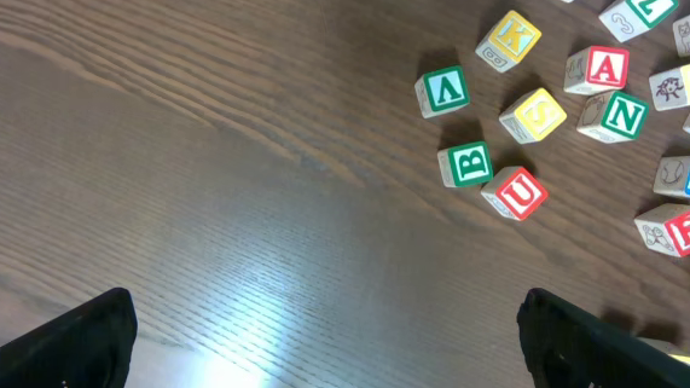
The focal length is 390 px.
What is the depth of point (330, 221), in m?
0.329
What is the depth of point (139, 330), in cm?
33.2
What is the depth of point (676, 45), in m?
0.321
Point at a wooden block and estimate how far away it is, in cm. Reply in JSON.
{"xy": [511, 39], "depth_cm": 29.6}
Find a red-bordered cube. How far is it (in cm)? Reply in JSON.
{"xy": [515, 192], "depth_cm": 29.5}
